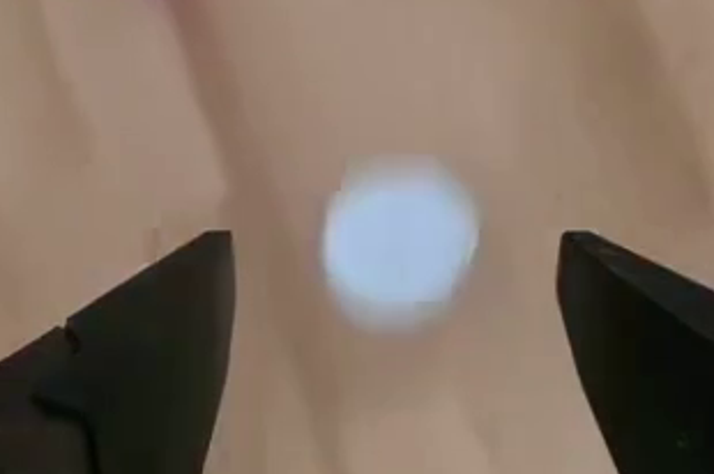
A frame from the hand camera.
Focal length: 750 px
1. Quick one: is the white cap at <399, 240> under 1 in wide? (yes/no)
no
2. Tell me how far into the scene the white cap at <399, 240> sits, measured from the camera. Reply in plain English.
Its depth is about 9.4 in.
